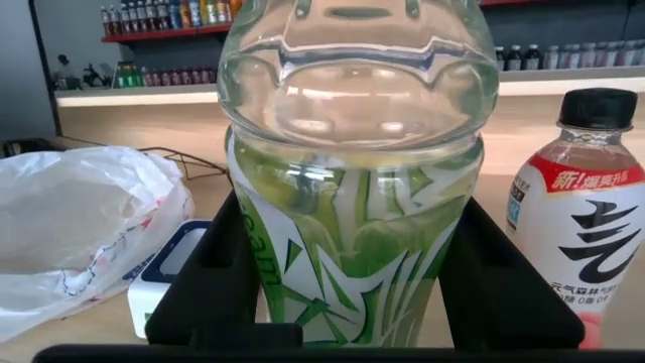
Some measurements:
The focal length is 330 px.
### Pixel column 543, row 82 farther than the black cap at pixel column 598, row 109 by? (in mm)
266 mm

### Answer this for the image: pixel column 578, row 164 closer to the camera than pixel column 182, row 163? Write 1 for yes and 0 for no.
1

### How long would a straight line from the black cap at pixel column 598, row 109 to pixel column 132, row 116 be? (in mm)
867 mm

